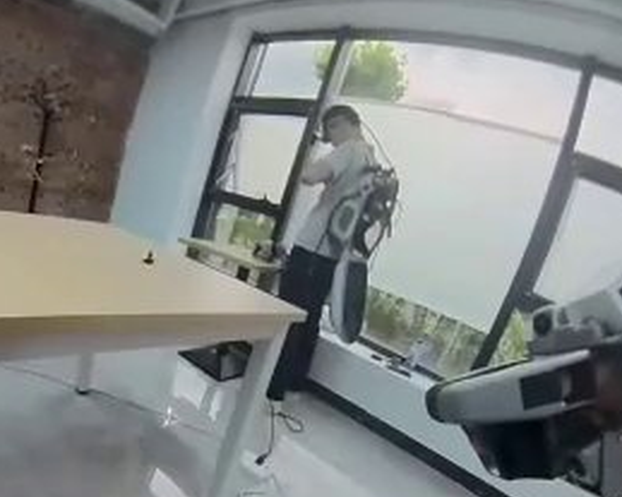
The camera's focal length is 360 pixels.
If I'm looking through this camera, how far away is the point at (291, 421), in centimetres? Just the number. 171.6
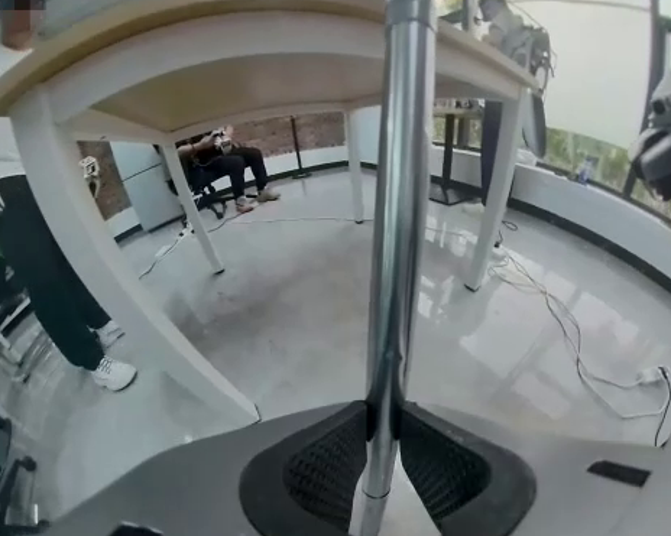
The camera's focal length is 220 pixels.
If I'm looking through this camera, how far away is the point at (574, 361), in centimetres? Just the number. 40.6
